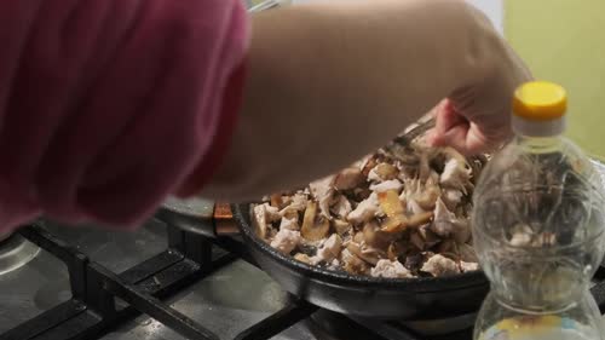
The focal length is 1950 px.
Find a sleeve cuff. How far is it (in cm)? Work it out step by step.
Location: (219, 136)
Endpoints: (191, 196), (247, 63)
Span in the image = √((247 − 191)² + (196 − 63)²) = 144 px
True span ≈ 9.2 cm
Depth = focal length × true span ÷ span in the image = 1950 × 9.2 ÷ 144 = 124.6 cm
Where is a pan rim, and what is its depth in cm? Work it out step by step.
Location: (353, 278)
Endpoints: (242, 235), (487, 283)
Span in the image = √((487 − 242)² + (283 − 235)²) = 250 px
True span ≈ 21.4 cm
Depth = focal length × true span ÷ span in the image = 1950 × 21.4 ÷ 250 = 166.9 cm
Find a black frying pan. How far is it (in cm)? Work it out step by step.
Location: (367, 287)
Endpoints: (251, 253), (476, 311)
Span in the image = √((476 − 251)² + (311 − 253)²) = 232 px
True span ≈ 20.1 cm
Depth = focal length × true span ÷ span in the image = 1950 × 20.1 ÷ 232 = 168.9 cm
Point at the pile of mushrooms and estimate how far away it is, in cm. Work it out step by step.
Location: (380, 215)
Endpoints: (257, 230), (470, 203)
Span in the image = √((470 − 257)² + (230 − 203)²) = 215 px
True span ≈ 19.8 cm
Depth = focal length × true span ÷ span in the image = 1950 × 19.8 ÷ 215 = 179.6 cm
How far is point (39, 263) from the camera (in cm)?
198.7
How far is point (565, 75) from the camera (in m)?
1.975
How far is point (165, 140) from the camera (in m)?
1.200
